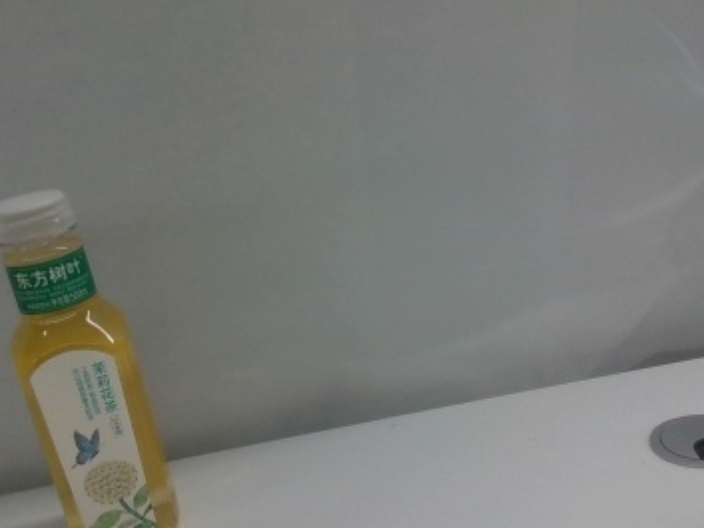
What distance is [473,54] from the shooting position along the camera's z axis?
1.890 feet

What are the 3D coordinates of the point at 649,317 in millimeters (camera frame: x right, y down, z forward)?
(214, 39, 656)

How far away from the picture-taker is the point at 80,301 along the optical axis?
0.487 metres

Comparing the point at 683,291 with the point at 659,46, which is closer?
the point at 659,46

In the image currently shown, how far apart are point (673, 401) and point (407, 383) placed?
177mm

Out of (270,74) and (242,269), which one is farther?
(242,269)

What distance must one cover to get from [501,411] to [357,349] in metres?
0.107

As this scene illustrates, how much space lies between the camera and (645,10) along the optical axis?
585mm

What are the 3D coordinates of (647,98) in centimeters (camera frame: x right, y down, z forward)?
(19.3, -10.8, 60.4)

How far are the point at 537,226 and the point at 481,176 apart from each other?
55 millimetres

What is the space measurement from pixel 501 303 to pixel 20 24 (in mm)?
359

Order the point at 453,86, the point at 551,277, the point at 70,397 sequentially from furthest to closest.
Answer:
the point at 551,277 > the point at 453,86 > the point at 70,397

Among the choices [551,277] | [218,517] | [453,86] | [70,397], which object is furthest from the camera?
[551,277]

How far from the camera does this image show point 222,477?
1.938 ft

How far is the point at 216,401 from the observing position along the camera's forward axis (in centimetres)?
63.3

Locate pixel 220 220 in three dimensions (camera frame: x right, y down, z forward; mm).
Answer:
(-86, -29, 590)

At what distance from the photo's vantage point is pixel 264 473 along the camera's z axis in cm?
58.7

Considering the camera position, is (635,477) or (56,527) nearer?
(635,477)

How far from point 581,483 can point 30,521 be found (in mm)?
350

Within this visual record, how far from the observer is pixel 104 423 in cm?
49.1

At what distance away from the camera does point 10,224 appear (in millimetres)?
467

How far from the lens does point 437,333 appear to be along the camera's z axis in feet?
2.087
